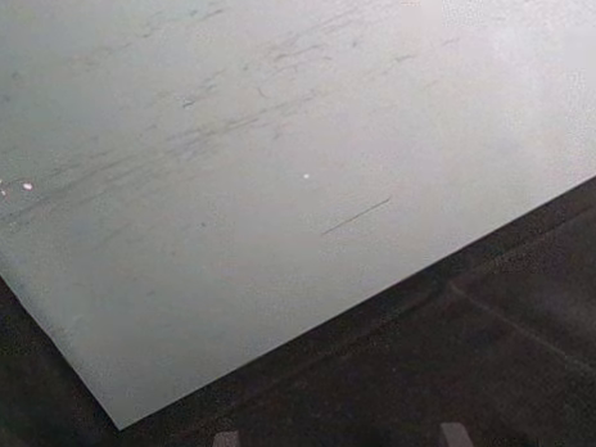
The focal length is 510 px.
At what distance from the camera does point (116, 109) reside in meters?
0.63

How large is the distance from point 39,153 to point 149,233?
0.16 m

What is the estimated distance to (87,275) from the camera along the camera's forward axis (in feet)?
2.20

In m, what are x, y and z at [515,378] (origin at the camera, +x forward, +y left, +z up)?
(0.312, -0.139, -0.099)

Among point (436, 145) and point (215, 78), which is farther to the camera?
point (436, 145)

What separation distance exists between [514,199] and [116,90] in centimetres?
63.3

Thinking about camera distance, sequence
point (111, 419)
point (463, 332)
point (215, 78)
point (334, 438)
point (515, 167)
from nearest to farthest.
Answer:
point (334, 438)
point (463, 332)
point (215, 78)
point (111, 419)
point (515, 167)

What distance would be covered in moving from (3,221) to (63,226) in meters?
0.07

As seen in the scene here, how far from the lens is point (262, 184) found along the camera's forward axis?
2.312 ft

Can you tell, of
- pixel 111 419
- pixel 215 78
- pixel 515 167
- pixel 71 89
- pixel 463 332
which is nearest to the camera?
pixel 463 332

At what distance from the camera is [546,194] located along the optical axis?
0.86 meters

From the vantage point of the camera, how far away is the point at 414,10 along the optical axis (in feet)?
2.29

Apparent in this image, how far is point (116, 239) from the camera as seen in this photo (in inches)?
26.33

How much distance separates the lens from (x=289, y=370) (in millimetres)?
392

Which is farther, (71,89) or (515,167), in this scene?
(515,167)

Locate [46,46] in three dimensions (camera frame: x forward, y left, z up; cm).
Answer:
(58.9, 28.3, 19.9)

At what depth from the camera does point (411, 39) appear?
710 millimetres

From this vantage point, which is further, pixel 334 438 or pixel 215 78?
pixel 215 78

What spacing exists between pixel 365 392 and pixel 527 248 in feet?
0.61

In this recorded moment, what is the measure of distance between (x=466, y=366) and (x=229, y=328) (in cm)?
47.3

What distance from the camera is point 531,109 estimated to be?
2.621 ft

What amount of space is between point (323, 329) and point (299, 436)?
107mm

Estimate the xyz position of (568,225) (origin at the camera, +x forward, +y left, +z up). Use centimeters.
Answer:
(41.7, -22.9, -0.2)
